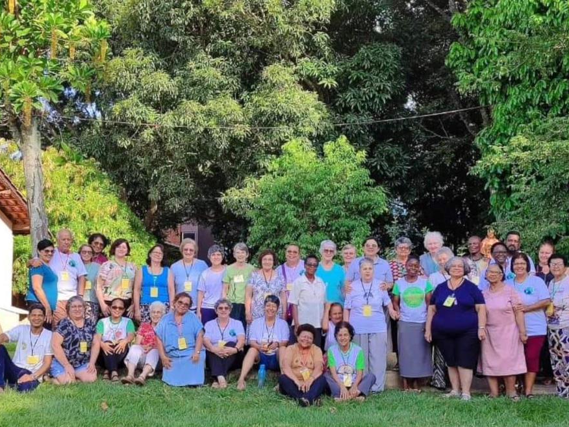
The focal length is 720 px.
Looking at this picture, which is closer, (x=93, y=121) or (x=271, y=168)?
(x=271, y=168)

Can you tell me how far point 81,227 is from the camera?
62.7ft

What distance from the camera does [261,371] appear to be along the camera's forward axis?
808 centimetres

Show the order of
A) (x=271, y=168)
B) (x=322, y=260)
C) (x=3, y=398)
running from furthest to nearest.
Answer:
1. (x=271, y=168)
2. (x=322, y=260)
3. (x=3, y=398)

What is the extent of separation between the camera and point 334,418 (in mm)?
6424

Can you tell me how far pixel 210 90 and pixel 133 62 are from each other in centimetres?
196

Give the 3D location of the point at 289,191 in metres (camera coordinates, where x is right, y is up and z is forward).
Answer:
(0.10, 0.46, 15.13)

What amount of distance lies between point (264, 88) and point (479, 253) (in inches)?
377

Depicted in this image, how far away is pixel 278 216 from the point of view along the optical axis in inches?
595

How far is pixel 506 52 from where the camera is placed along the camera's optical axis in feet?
45.3

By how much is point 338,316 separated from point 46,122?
55.3 feet

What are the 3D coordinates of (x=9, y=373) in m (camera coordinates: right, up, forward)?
(-2.89, -1.68, 7.62)

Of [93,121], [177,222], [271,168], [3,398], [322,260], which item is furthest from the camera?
[177,222]

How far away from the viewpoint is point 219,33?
17931 mm

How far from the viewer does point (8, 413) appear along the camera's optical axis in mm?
6493

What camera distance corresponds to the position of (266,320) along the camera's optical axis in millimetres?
8160

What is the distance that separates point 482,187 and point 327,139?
5.36m

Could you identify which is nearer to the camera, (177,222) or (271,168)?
(271,168)

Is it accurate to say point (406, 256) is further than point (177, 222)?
No

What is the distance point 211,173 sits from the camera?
18.9 metres

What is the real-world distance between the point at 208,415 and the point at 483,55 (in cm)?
1058

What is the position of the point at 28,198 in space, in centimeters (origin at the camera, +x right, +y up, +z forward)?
(-362, 21, 1023)

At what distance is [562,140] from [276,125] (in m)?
7.64
